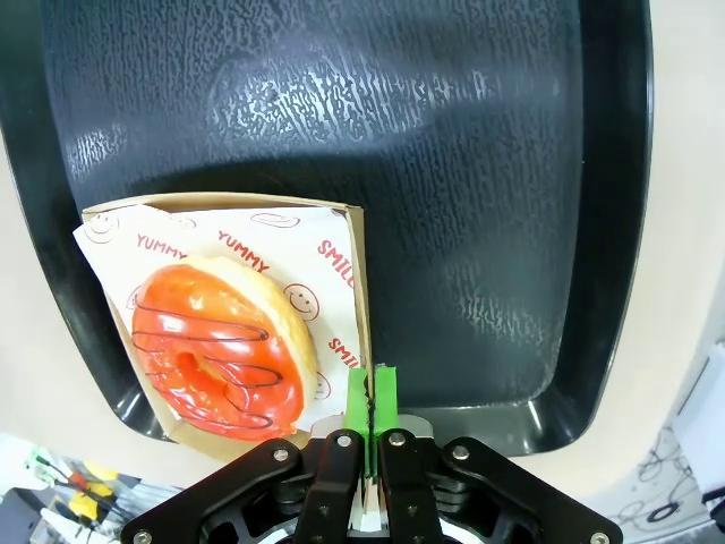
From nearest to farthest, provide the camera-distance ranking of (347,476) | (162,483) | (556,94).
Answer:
(347,476), (556,94), (162,483)

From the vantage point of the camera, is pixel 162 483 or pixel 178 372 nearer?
pixel 178 372

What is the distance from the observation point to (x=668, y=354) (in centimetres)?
19.4

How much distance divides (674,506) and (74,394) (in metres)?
2.818

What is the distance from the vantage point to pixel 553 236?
0.165 m

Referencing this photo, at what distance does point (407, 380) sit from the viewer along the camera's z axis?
0.210 meters

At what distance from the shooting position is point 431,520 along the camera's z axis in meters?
0.072

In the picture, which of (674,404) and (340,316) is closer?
(340,316)

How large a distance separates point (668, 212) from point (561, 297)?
6.9 centimetres

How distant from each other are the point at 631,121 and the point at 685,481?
248.2cm

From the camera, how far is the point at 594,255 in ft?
0.519

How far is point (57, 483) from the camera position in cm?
58.2

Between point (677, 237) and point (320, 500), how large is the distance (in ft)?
0.638

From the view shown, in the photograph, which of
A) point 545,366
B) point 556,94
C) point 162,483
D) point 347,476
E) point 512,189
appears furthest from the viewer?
point 162,483

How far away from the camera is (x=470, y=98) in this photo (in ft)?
0.465

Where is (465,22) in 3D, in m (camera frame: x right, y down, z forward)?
(0.036, -0.095, 0.127)

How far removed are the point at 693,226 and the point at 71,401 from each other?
1.463 ft

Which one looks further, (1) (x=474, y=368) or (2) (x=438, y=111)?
(1) (x=474, y=368)

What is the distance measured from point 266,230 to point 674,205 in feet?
0.593

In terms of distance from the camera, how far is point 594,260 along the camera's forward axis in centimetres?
15.9

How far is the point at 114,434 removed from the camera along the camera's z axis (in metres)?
0.283

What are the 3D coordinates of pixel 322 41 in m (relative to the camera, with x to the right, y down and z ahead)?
(-0.017, -0.090, 0.135)

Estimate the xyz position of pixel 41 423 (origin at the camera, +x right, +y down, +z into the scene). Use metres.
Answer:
(-0.334, 0.145, 0.307)
